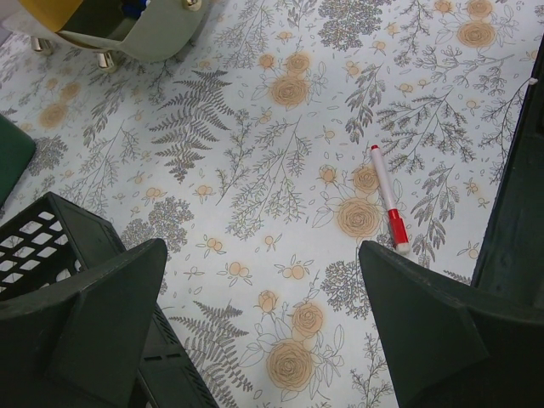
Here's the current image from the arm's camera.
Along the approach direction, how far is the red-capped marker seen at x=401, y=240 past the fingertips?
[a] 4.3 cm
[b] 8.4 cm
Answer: [b] 8.4 cm
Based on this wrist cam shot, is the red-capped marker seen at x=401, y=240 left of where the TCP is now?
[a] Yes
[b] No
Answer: [b] No
